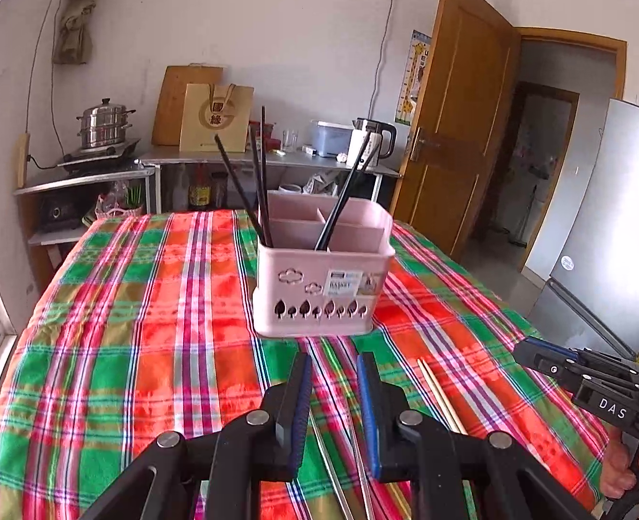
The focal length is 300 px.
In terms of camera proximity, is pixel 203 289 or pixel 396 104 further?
pixel 396 104

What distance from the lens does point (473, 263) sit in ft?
8.10

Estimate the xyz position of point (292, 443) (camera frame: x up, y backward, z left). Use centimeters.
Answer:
(-4.9, -6.9, 0.8)

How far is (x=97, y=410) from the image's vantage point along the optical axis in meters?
0.19

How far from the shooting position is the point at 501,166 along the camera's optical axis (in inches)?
112.27

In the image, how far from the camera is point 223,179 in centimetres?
144.5

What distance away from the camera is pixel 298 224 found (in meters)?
0.32

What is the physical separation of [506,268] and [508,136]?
5.106ft

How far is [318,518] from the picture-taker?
6.09 inches

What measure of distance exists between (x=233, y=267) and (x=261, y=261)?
162 millimetres

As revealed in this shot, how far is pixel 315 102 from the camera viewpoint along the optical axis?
1.51 metres

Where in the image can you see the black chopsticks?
(261,183)

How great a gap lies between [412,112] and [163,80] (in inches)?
59.09

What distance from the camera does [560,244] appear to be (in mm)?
2106

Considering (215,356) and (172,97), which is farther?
(172,97)

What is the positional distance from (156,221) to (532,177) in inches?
167.36

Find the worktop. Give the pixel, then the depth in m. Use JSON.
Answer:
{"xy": [148, 333], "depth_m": 0.286}

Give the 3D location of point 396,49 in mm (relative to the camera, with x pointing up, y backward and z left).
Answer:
(1325, -1452, -446)

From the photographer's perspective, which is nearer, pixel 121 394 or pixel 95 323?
pixel 121 394

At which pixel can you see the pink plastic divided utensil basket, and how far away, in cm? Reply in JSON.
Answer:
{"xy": [321, 280], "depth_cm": 30.8}
